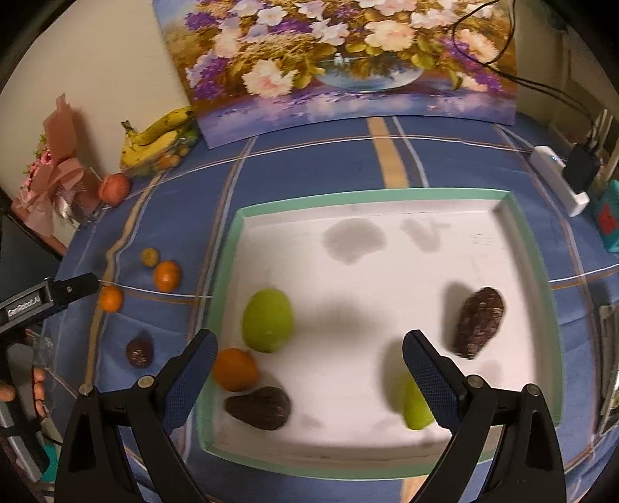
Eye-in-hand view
**What translation vector, in centimeters, points from the camera to the dark avocado? Axes: x right, y down, z forward.**
(-3.5, 10.1, 14.5)

